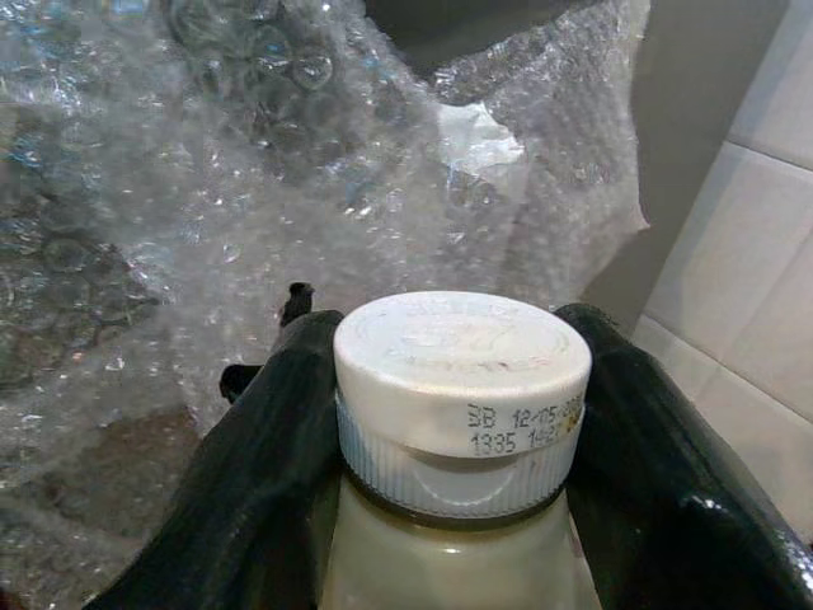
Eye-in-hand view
Give me the width of the white cap, please. [cm] 3.1 centimeters.
Tell me the distance between the camera and the white cap. [cm] 6.2 centimeters.
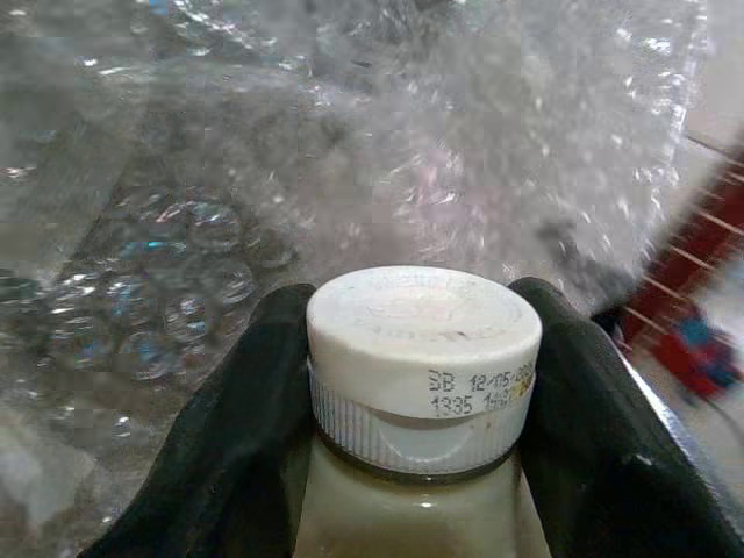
Tell me the distance between the camera and the white cap. [cm] 6.0 centimeters.
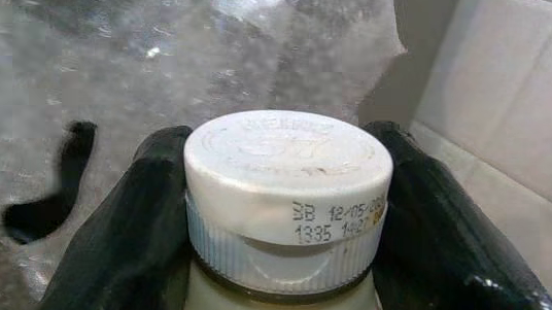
Tell me the distance between the camera and the white cap. [cm] 6.0 centimeters.
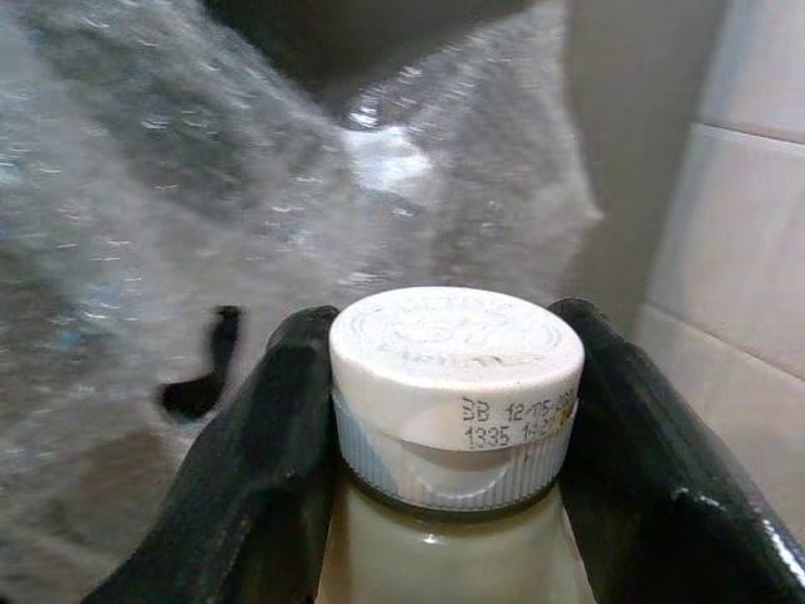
Tell me the distance between the camera and the white cap. [cm] 6.0 centimeters.
